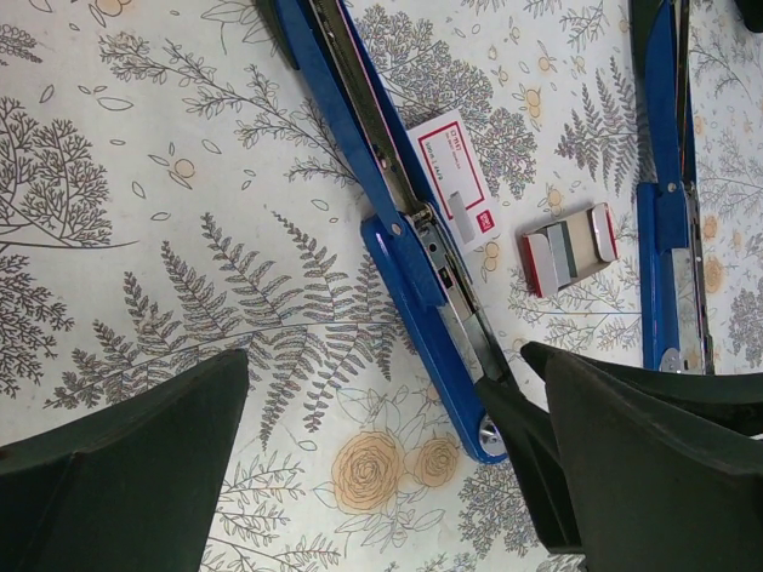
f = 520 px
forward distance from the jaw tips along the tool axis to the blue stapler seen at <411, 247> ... 0.083 metres
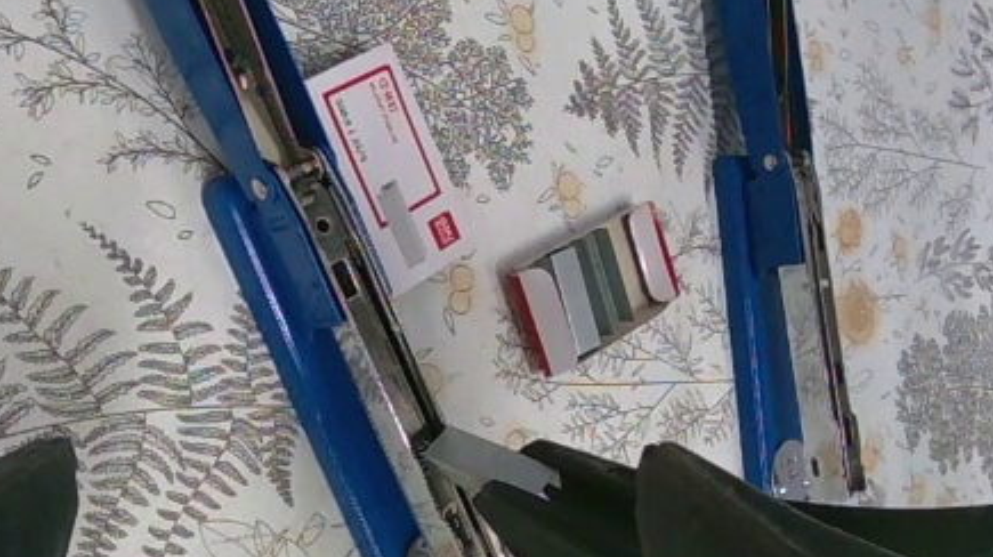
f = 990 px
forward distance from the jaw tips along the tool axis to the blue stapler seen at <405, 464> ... 0.068 metres
